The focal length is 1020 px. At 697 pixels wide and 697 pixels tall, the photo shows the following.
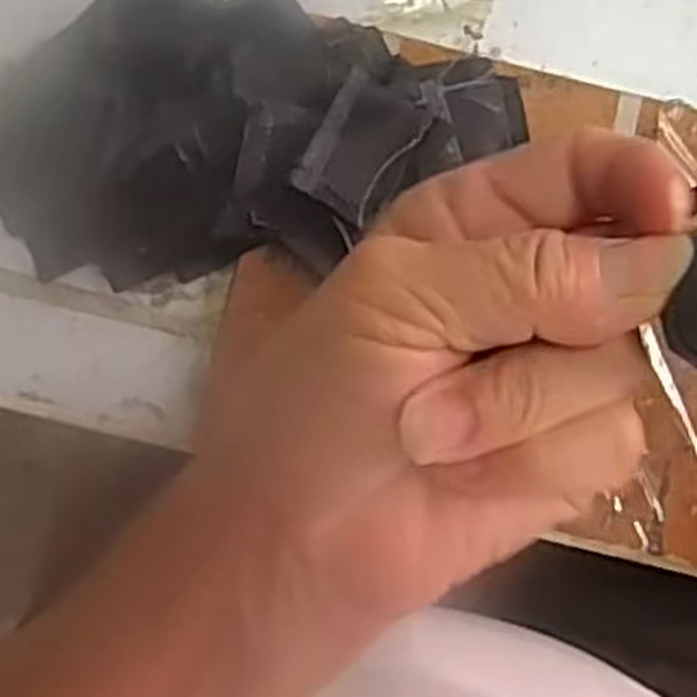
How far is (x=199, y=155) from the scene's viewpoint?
1.278 ft

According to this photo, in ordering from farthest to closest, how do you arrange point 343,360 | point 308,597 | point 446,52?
1. point 446,52
2. point 308,597
3. point 343,360

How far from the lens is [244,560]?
204 millimetres

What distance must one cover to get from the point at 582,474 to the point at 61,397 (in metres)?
0.283

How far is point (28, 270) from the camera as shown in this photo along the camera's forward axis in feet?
1.378

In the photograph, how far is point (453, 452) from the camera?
18.3cm

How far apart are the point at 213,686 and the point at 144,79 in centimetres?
25.4

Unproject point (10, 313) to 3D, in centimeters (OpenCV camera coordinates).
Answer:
(-13.5, -1.5, 42.0)

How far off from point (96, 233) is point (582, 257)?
0.266 m

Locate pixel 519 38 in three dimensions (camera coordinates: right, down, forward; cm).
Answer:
(7.2, -13.1, 41.8)

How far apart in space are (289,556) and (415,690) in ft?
0.626

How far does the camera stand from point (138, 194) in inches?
15.43

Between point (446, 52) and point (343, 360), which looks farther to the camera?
point (446, 52)

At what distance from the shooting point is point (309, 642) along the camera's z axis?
211mm

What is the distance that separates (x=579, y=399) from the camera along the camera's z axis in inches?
7.29

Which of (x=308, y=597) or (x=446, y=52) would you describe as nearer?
(x=308, y=597)

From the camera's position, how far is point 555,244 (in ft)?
0.582

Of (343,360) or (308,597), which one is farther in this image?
(308,597)

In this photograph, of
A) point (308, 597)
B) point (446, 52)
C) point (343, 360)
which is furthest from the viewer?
point (446, 52)

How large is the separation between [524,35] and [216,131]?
13.7cm

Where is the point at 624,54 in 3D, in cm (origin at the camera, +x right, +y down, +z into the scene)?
(11.7, -12.5, 41.9)

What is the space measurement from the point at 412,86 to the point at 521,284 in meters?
0.235

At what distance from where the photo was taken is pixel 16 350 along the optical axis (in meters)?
0.420
